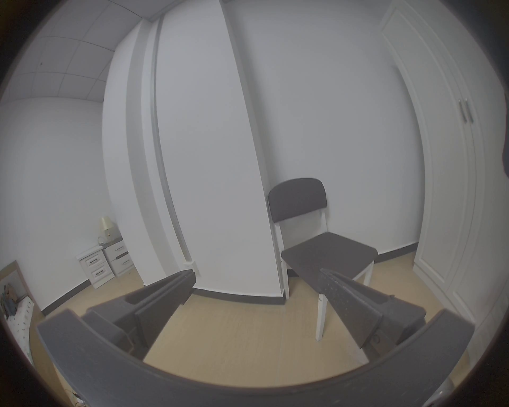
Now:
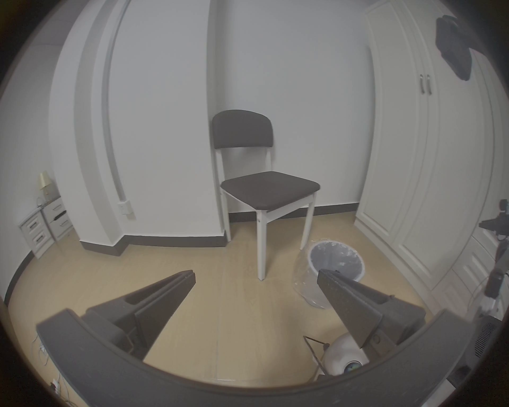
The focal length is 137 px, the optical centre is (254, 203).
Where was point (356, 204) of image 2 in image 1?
[414, 247]
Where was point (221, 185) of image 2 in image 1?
[281, 255]
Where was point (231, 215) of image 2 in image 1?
[289, 272]
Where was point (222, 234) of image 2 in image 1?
[281, 294]
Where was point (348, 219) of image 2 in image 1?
[406, 265]
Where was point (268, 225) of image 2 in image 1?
hidden
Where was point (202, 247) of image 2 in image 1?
[262, 304]
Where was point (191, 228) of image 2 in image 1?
[253, 288]
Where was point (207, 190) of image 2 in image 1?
[268, 259]
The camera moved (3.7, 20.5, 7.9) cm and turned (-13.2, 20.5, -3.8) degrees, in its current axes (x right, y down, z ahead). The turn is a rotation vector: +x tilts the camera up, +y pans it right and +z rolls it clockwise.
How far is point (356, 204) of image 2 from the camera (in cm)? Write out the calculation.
Match in image 1: (414, 247)
Lens distortion: too large to triangulate
Depth by eye ≈ 118.7 cm
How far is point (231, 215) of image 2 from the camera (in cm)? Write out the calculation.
Match in image 1: (289, 272)
Lens distortion: too large to triangulate
Depth by eye ≈ 109.0 cm
